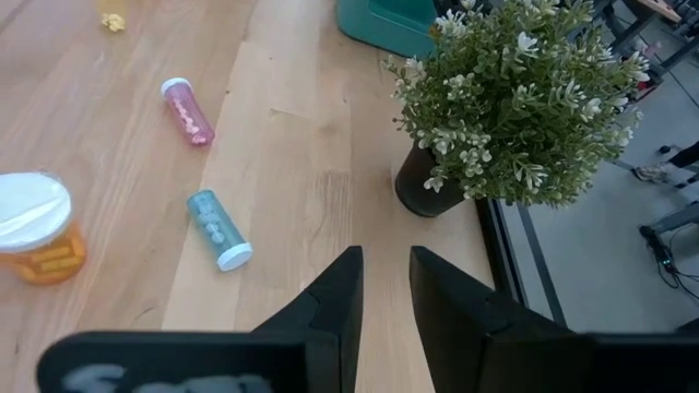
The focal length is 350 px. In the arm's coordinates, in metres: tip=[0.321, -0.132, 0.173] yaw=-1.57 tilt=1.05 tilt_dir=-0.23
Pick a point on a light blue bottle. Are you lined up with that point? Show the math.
Light blue bottle: pixel (218, 228)
Where the gripper would land if lowered vertically: (268, 370)
Gap right in the image ≈ -0.055 m
Gap up in the image ≈ 0.091 m
Image right, in the arm's axes = (cos(yaw), sin(yaw)) = (cos(-1.57), sin(-1.57)) = (0.001, -1.000)
Image up, in the arm's axes = (-sin(yaw), cos(yaw)) = (1.000, 0.001)
Move = gap right × image right + gap up × image up = -0.055 × (0.001, -1.000) + 0.091 × (1.000, 0.001) = (0.091, 0.055) m
Target = tip + move = (0.321, -0.132) + (0.091, 0.055) = (0.412, -0.077) m
Distance to move = √(0.091² + 0.055²) = 0.106 m
Lined up (within 0.02 m)? 0.106 ≥ 0.02, so no
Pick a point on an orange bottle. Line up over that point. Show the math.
Orange bottle: pixel (32, 227)
Where the gripper would land if lowered vertically: (268, 370)
Gap right in the image ≈ -0.142 m
Gap up in the image ≈ 0.045 m
Image right, in the arm's axes = (cos(yaw), sin(yaw)) = (cos(-1.57), sin(-1.57)) = (0.001, -1.000)
Image up, in the arm's axes = (-sin(yaw), cos(yaw)) = (1.000, 0.001)
Move = gap right × image right + gap up × image up = -0.142 × (0.001, -1.000) + 0.045 × (1.000, 0.001) = (0.045, 0.142) m
Target = tip + move = (0.321, -0.132) + (0.045, 0.142) = (0.366, 0.010) m
Distance to move = √(0.045² + 0.142²) = 0.149 m
Lined up before the move (within 0.02 m)? 0.149 ≥ 0.02, so no
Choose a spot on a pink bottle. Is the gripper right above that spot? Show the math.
Pink bottle: pixel (188, 111)
Where the gripper would land if lowered vertically: (268, 370)
Gap right in the image ≈ -0.107 m
Gap up in the image ≈ 0.205 m
Image right, in the arm's axes = (cos(yaw), sin(yaw)) = (cos(-1.57), sin(-1.57)) = (0.001, -1.000)
Image up, in the arm's axes = (-sin(yaw), cos(yaw)) = (1.000, 0.001)
Move = gap right × image right + gap up × image up = -0.107 × (0.001, -1.000) + 0.205 × (1.000, 0.001) = (0.205, 0.107) m
Target = tip + move = (0.321, -0.132) + (0.205, 0.107) = (0.526, -0.025) m
Distance to move = √(0.205² + 0.107²) = 0.231 m
Lined up (within 0.02 m)? 0.231 ≥ 0.02, so no
